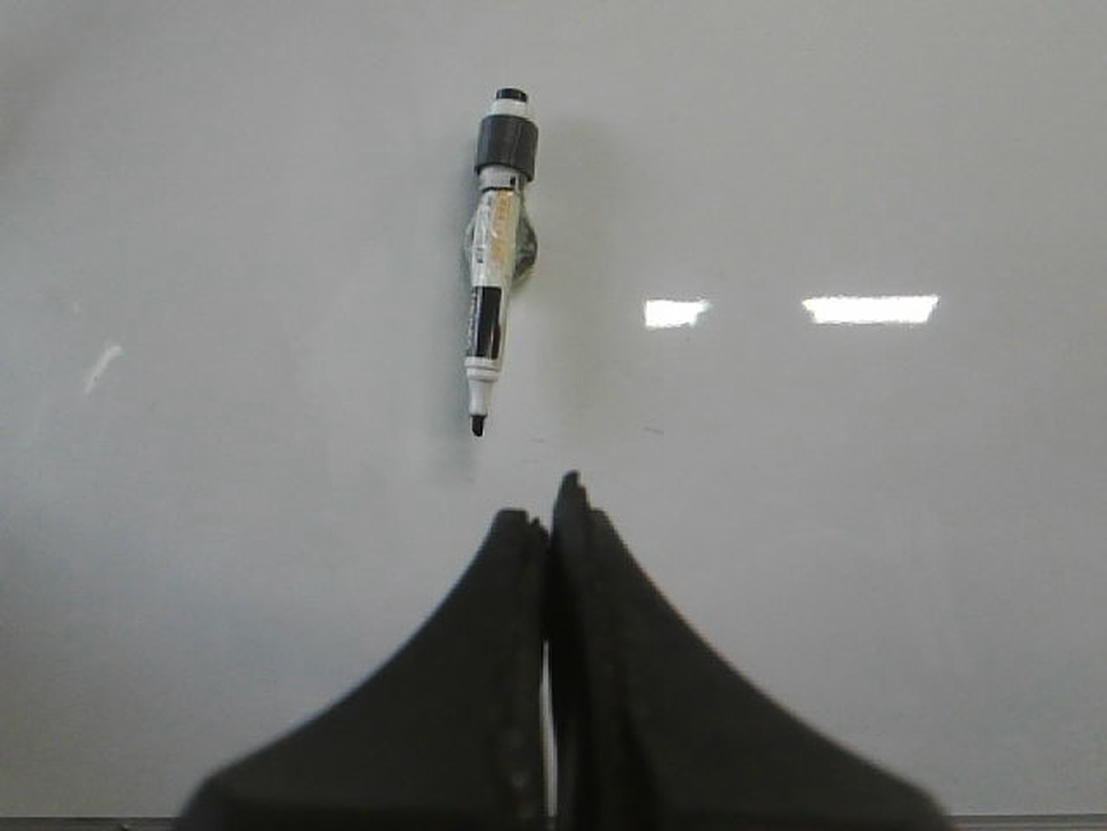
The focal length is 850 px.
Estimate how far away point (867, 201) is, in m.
0.352
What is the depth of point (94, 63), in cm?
36.8
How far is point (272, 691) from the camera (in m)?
0.353
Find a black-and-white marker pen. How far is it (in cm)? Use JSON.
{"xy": [490, 260], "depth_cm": 33.3}
